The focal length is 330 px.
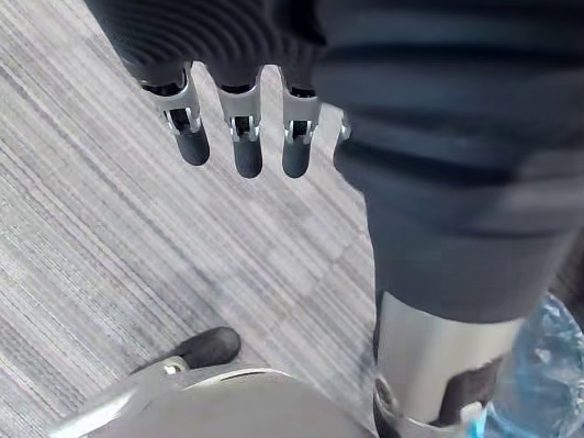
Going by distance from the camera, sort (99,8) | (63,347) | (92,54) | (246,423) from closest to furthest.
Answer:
(99,8), (246,423), (63,347), (92,54)

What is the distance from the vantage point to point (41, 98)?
1.886ft

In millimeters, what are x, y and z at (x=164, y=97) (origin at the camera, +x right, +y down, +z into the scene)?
(-44, -42, 117)

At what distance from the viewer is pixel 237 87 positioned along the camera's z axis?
110 millimetres

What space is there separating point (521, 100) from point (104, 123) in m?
0.674

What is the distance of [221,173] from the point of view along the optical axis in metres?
0.640

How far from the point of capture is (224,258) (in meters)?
0.607

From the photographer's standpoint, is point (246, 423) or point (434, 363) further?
point (246, 423)

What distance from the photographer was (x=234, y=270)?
1.994 ft

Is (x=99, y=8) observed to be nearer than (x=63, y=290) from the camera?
Yes

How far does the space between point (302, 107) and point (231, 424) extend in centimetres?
13.4

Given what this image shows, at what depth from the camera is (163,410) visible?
0.165 meters

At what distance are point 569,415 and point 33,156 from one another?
0.900 metres

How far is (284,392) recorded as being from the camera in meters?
0.165

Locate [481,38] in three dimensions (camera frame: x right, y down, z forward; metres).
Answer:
(0.024, -0.023, 0.042)

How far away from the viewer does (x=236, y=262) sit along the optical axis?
612 mm

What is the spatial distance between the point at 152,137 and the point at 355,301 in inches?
19.52

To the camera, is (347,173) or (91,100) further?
(91,100)

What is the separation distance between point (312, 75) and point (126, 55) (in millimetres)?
47

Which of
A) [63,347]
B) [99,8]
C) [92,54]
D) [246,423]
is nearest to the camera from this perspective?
[99,8]

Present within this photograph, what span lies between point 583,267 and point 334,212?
68.5cm

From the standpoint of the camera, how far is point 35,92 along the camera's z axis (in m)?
0.574

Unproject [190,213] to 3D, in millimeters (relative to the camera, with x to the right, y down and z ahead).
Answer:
(-181, -10, 606)
